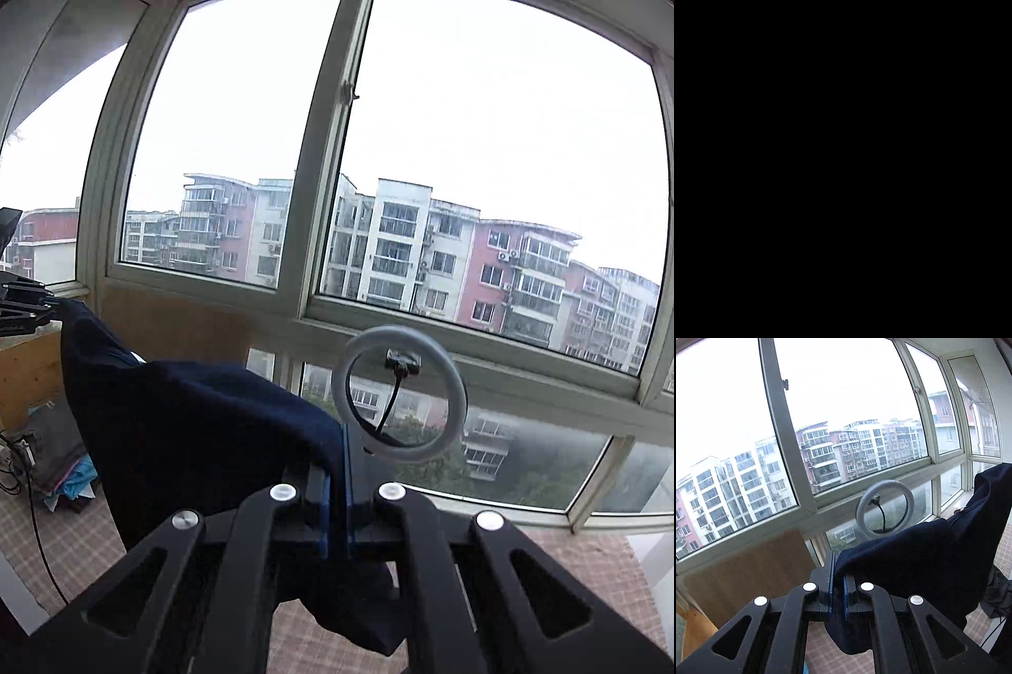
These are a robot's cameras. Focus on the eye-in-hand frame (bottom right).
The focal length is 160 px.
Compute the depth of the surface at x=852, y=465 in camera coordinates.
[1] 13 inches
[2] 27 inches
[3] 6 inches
2
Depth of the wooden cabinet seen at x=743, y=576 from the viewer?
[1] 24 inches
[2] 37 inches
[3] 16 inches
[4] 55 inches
3
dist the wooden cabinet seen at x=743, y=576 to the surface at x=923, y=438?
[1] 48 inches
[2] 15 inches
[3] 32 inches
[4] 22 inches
1
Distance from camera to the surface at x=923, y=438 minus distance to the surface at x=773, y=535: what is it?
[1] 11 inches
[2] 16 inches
2
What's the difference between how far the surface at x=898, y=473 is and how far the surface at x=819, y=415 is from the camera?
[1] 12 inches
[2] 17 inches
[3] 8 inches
3
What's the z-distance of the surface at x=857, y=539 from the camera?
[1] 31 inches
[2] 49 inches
1
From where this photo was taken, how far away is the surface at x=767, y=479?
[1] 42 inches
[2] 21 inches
2
